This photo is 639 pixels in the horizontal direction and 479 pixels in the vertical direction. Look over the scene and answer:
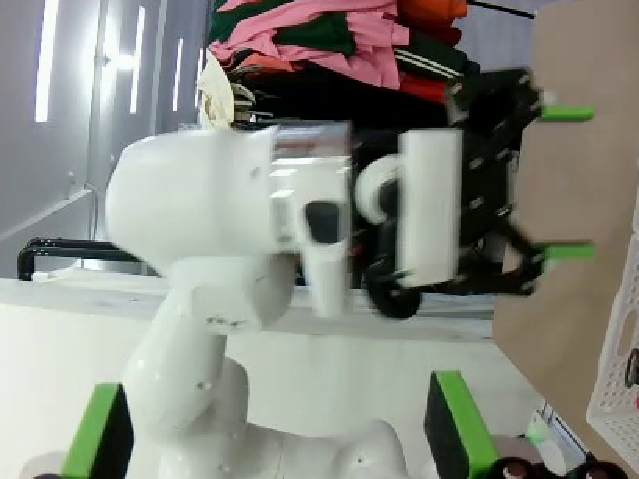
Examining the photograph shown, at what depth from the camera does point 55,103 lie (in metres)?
2.731

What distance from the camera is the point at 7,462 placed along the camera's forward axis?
1563 millimetres

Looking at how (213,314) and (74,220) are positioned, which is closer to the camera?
(213,314)

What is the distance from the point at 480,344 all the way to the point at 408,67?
0.956 m

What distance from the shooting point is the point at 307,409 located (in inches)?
71.78

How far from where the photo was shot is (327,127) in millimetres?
366

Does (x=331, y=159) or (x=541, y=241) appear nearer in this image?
(x=331, y=159)

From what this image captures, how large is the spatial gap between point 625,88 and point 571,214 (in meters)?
0.204

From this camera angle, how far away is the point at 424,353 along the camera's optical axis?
1861mm

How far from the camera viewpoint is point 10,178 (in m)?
2.314

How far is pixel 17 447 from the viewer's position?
1.561 metres

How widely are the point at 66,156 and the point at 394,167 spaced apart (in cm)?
312.1

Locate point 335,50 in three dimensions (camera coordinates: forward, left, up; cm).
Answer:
(170.6, -5.5, 59.0)

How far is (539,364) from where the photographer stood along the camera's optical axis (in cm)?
81.6

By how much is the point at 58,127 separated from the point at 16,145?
1.667ft

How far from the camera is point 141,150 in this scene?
1.223ft

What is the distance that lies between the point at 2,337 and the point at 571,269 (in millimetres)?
1547

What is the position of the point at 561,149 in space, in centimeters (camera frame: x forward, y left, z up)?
(79.8, -36.8, 13.4)

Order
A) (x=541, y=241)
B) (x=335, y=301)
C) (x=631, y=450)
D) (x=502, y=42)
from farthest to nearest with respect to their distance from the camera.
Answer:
(x=502, y=42)
(x=541, y=241)
(x=631, y=450)
(x=335, y=301)

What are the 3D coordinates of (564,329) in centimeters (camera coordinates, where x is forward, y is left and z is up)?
(75.5, -35.3, -13.0)

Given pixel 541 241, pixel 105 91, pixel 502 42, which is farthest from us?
pixel 105 91

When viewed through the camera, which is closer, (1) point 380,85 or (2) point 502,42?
(1) point 380,85

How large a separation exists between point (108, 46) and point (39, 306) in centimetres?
250.9
